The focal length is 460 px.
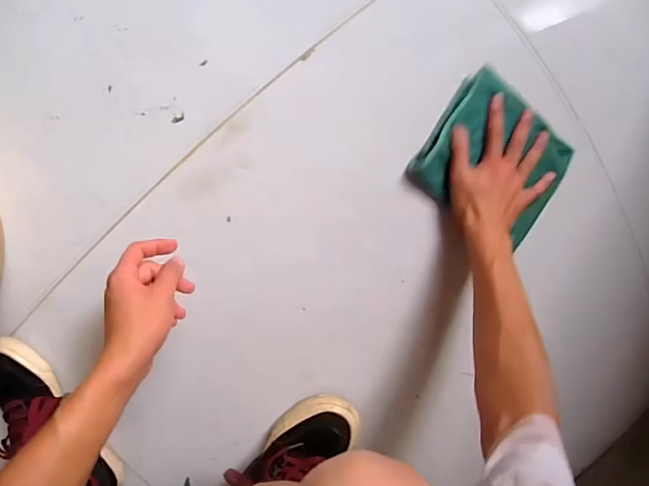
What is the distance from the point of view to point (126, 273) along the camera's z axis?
0.384m

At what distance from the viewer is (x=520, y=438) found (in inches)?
13.37

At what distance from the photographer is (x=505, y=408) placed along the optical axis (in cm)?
38.3

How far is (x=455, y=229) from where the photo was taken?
55.8cm

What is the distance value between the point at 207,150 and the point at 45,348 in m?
0.336

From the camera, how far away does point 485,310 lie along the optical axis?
45.9cm

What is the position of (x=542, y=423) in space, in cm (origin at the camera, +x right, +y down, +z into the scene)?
(20.0, 14.8, 35.2)

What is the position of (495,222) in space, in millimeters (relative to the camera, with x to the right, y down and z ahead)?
(198, -26, 506)

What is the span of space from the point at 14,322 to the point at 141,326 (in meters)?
0.290

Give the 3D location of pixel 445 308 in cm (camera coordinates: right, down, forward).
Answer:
(15.7, 8.0, 57.7)

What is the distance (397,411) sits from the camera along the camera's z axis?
1.924 ft

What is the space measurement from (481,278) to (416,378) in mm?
183

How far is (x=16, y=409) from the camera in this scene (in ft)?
1.519

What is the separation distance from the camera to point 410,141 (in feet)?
1.728

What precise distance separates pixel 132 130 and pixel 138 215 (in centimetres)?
10.1

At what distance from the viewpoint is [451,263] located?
1.861 ft
